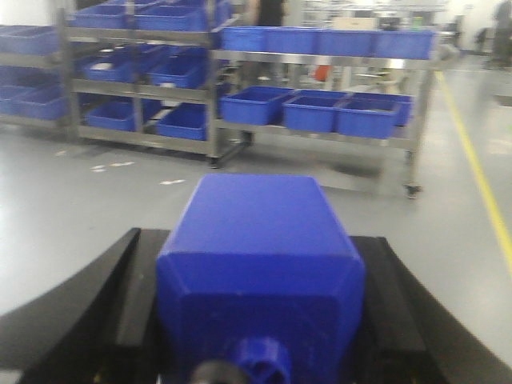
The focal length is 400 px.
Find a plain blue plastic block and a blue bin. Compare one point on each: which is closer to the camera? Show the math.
Plain blue plastic block: at (260, 268), depth ≈ 8.0 cm
Blue bin: at (401, 44), depth ≈ 205.8 cm
Depths: 8.0 < 205.8
Closer: plain blue plastic block
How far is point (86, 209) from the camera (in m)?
2.326
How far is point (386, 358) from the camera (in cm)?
7.3
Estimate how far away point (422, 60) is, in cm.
203.8
